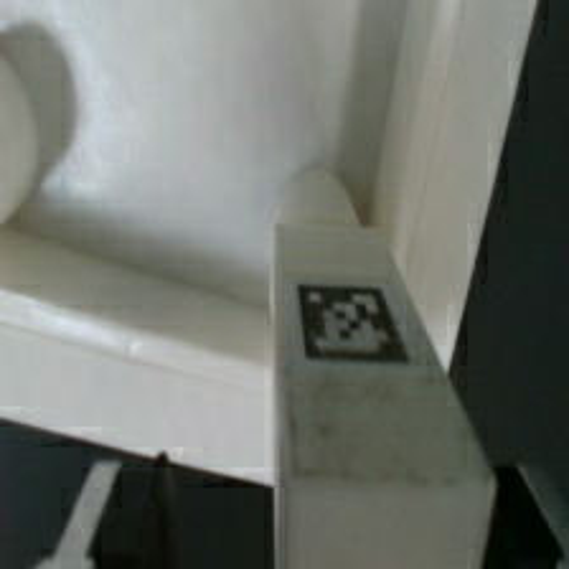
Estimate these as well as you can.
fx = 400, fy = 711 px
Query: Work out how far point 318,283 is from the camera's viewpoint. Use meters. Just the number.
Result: 0.095
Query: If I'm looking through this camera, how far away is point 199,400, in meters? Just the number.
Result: 0.133
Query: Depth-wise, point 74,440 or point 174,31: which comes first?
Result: point 174,31
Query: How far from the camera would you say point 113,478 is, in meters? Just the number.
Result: 0.085
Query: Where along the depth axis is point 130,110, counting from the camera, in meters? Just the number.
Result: 0.136
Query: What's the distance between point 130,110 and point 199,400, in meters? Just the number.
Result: 0.060
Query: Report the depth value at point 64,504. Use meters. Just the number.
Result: 0.175
